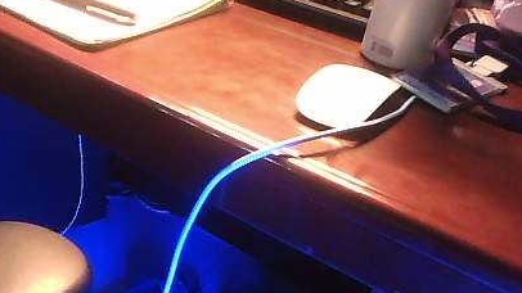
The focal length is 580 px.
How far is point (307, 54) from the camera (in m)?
0.543
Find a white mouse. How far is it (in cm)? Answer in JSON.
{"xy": [341, 95], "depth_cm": 46.2}
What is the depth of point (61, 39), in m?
0.503
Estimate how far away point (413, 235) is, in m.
0.352
